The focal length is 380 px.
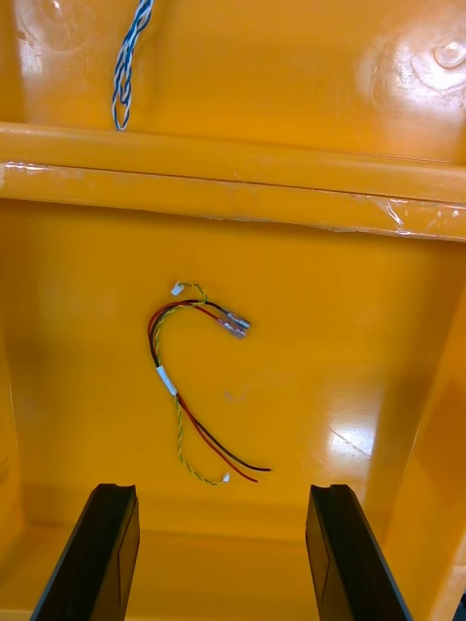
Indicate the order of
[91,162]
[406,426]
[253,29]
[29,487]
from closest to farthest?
[91,162]
[253,29]
[406,426]
[29,487]

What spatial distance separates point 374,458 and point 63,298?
9.94 inches

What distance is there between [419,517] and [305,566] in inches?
3.93

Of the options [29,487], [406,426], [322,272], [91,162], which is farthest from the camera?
[29,487]

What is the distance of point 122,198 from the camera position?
0.164 meters

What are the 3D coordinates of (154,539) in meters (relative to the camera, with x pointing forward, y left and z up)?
(0.316, 0.058, -0.191)

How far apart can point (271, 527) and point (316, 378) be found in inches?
5.60

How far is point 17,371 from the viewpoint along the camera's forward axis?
26.7cm

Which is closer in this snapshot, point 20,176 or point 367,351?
point 20,176

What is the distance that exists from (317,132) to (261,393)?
17.0 cm

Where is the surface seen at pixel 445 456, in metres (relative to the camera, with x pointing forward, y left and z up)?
(0.251, -0.146, -0.097)

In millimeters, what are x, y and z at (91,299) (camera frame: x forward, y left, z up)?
(248, 86, 7)

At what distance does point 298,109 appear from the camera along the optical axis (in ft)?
0.687

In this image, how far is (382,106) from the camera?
0.208 m

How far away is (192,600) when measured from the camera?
27.6 centimetres

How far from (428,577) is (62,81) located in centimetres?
38.7

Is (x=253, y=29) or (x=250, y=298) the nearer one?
(x=253, y=29)

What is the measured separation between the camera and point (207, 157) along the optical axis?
15.8 cm

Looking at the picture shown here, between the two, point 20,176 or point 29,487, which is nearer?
point 20,176

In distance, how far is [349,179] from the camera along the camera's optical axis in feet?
0.526

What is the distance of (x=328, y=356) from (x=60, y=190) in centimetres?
19.0

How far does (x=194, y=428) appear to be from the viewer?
0.923 feet

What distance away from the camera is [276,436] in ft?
0.928
